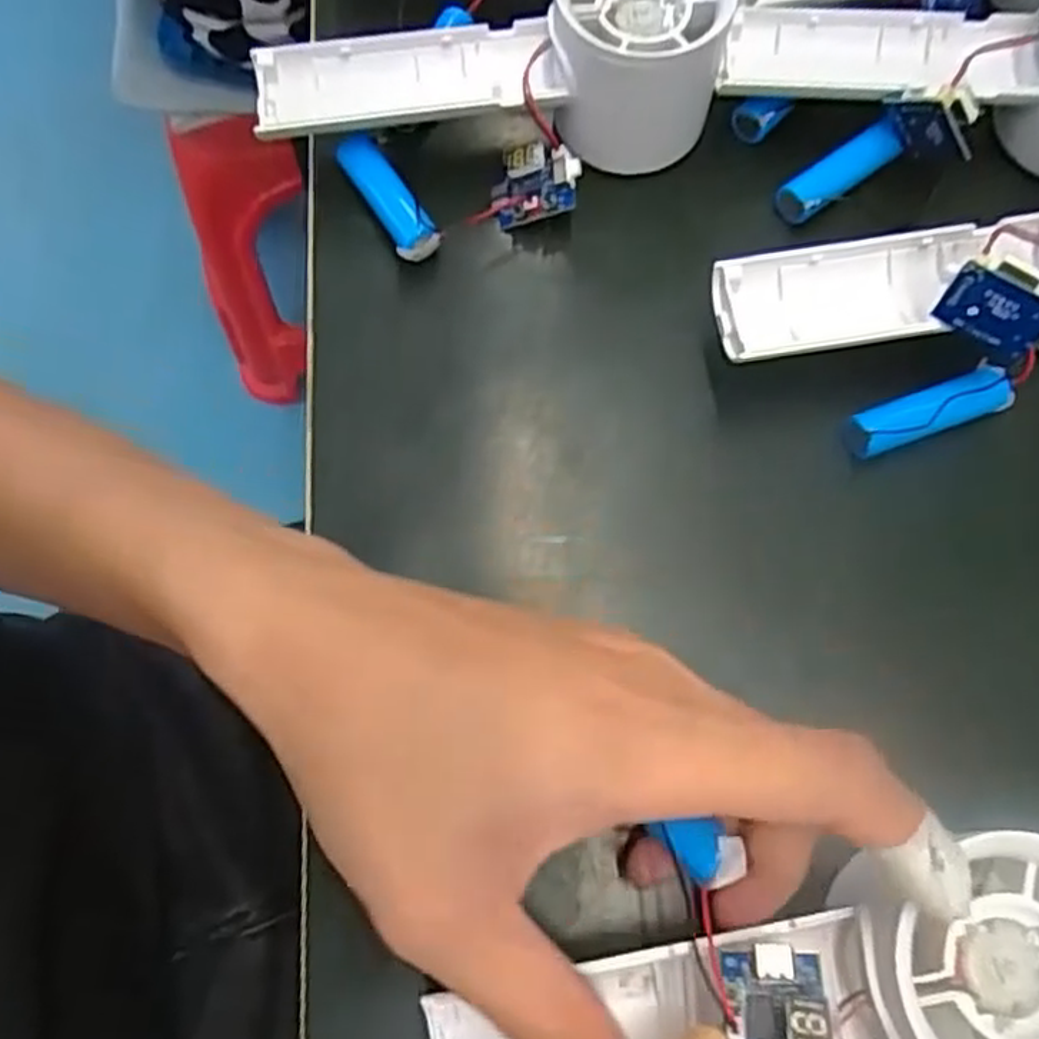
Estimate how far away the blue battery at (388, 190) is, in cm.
31.2
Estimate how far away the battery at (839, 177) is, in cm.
31.7
